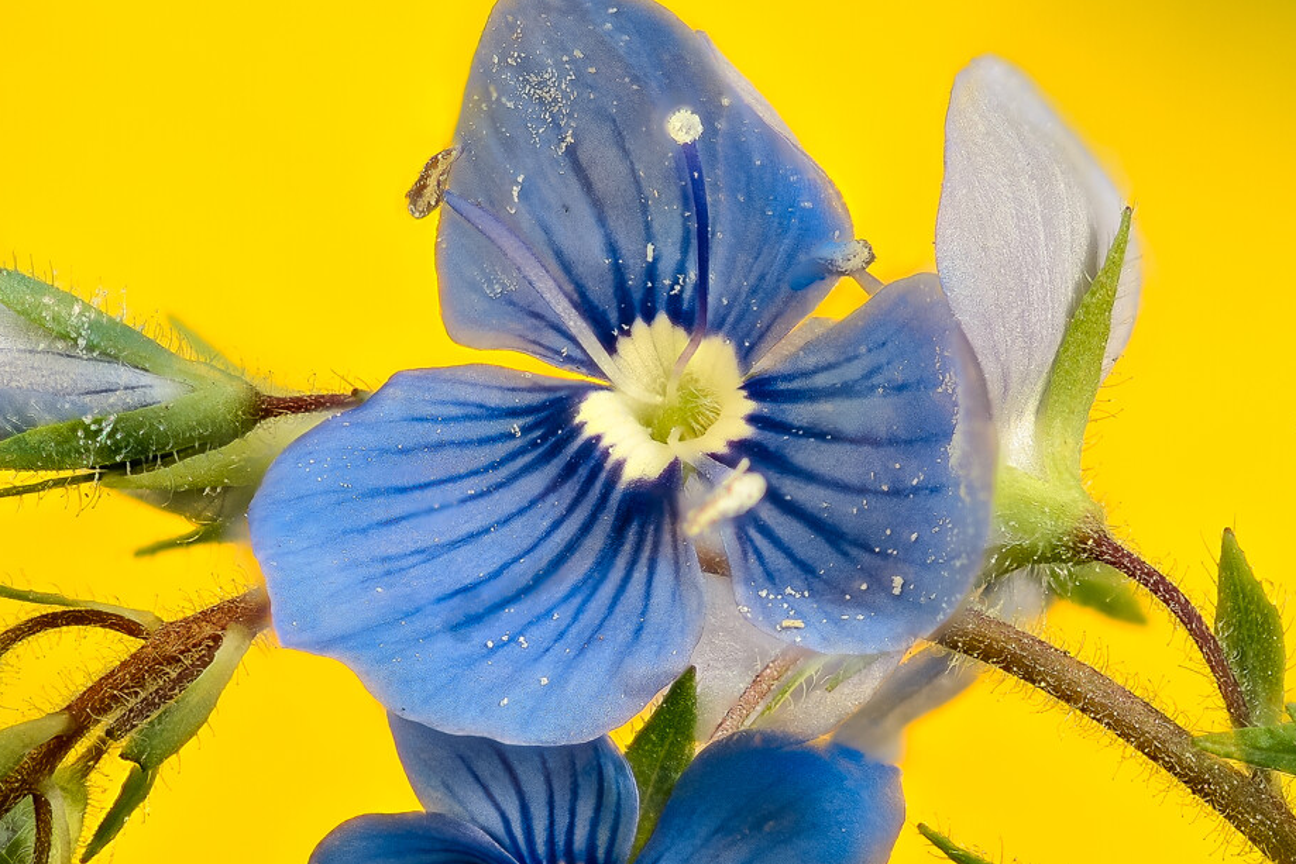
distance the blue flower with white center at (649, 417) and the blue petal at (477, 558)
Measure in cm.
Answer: About 0.4 cm
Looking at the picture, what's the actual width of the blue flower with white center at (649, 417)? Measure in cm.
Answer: About 1.0 cm
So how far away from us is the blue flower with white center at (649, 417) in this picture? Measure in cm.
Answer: About 4.9 cm
